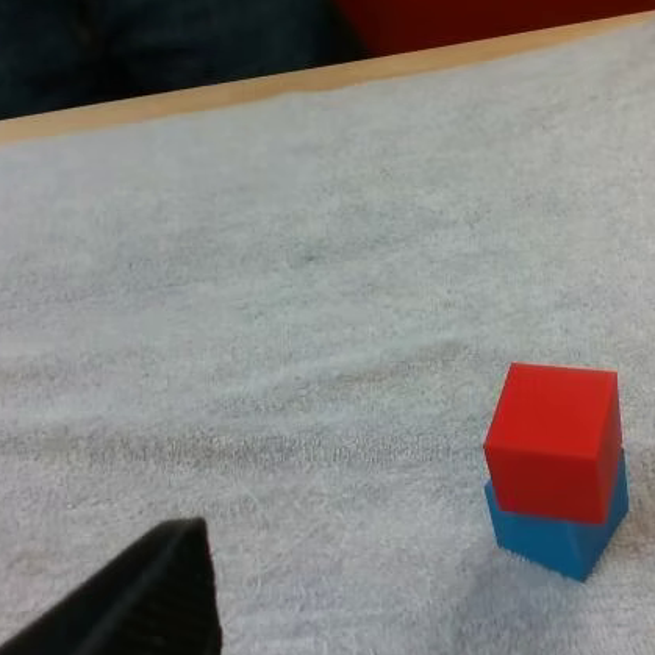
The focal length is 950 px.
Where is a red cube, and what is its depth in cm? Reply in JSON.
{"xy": [554, 438], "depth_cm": 32.2}
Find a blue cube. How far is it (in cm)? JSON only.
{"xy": [565, 547], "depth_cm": 35.5}
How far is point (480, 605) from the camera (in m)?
0.368
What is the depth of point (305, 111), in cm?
67.0
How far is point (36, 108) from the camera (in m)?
0.807
